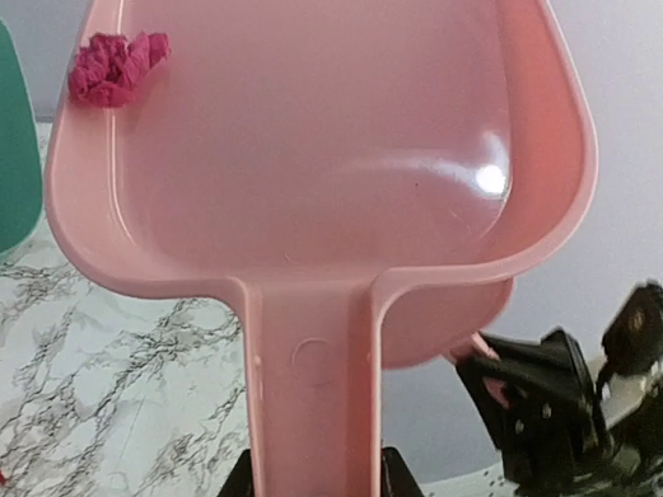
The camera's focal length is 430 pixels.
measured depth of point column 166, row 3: 12.0 cm
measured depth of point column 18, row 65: 21.8 cm
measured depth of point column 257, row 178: 11.6 cm
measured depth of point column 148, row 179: 11.7 cm
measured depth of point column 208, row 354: 61.4 cm
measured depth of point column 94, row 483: 37.0 cm
